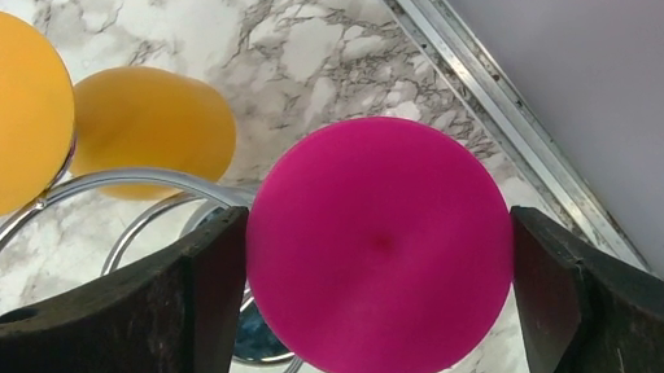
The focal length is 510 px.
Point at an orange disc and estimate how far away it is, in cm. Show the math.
Location: (29, 80)
Edge pixels: (30, 26), (30, 200)
Apparent size = 200 - 26 = 174 px
Actual size ~ 6.0 cm
Distance = focal length * actual size / apparent size = 510 * 6.0 / 174 = 17.6 cm
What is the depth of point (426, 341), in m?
0.14
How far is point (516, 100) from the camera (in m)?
0.47
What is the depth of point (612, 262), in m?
0.10
